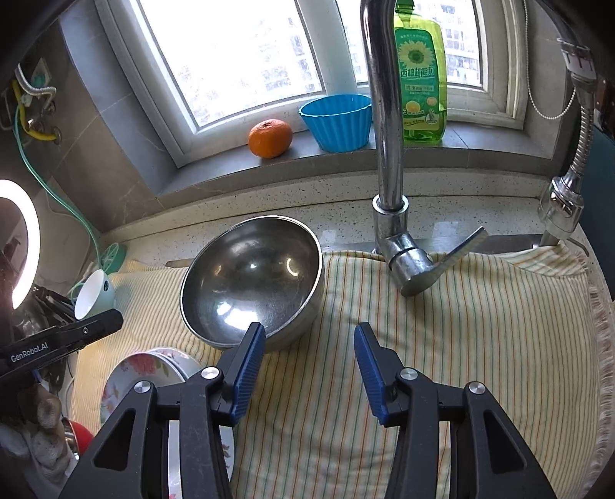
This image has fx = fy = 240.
**Of the blue cup located at (338,123) and the striped cloth located at (441,345), which sits deeper in the scene?**
blue cup

**Which is the more faraway one, the faucet located at (384,114) or the steel bowl located at (252,280)?**
steel bowl

**Guess how far the soap bottle located at (421,77) is from the lens. Give it in inches. Leave out the unit.**
8.2

